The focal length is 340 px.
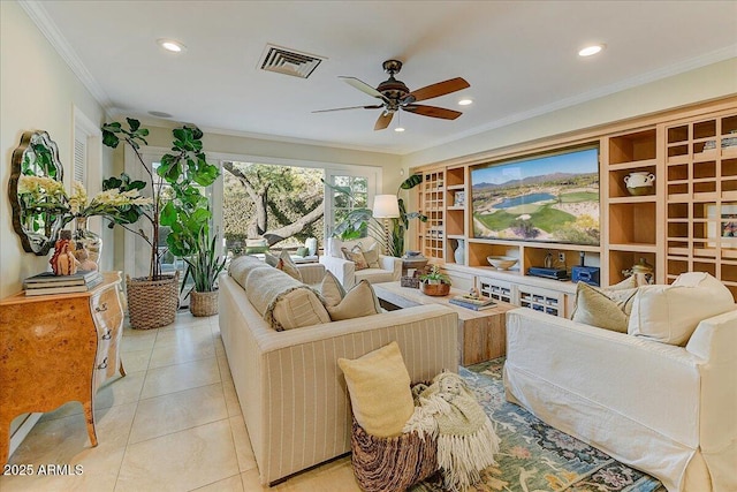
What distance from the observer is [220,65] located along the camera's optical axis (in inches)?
109

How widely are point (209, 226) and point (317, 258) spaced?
1858 millimetres

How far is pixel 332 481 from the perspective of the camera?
1.62m

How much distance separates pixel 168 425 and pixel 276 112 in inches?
128

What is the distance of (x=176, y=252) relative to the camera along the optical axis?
404cm

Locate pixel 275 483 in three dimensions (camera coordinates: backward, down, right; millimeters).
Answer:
(-1596, 1123, -439)

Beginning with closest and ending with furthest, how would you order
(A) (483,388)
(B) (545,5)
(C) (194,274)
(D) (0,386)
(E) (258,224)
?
(D) (0,386) → (B) (545,5) → (A) (483,388) → (C) (194,274) → (E) (258,224)

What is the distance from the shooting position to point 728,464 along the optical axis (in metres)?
1.50

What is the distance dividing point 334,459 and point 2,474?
1.62 m

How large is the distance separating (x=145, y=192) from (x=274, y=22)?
3.26m

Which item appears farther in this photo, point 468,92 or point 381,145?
point 381,145

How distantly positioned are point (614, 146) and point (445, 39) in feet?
7.43

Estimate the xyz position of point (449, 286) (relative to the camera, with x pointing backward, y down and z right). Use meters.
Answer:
(-3.46, 0.41, 0.83)

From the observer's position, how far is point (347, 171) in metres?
5.76

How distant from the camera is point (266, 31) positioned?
2.29m

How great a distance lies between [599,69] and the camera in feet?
9.33

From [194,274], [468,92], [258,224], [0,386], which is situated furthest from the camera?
[258,224]

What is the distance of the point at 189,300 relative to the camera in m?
4.64

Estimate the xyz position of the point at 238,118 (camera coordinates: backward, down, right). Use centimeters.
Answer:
(-416, -158, -160)

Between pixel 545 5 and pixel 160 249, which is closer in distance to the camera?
pixel 545 5

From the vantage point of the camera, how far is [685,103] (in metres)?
2.73

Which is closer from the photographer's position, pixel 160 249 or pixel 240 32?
pixel 240 32

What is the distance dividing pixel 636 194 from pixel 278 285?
3.47m
